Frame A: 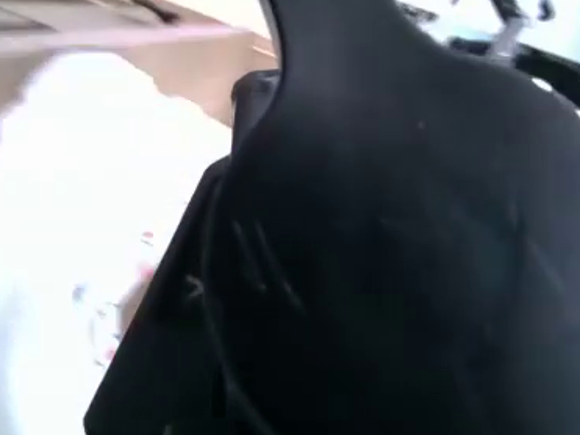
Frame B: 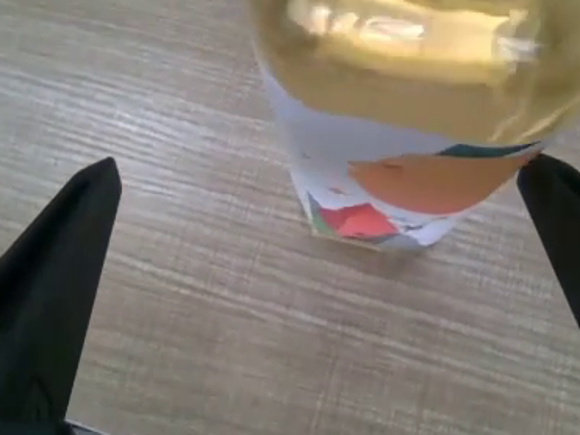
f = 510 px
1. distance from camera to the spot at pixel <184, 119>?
222mm.
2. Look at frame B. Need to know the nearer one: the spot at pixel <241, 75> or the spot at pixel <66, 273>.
The spot at pixel <66, 273>.
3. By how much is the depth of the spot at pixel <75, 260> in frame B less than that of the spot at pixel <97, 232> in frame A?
149mm.
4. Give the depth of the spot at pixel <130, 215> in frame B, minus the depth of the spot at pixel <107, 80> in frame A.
-82mm.
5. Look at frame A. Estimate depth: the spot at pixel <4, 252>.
251mm.
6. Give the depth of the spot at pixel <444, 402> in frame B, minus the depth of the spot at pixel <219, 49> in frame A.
-384mm.
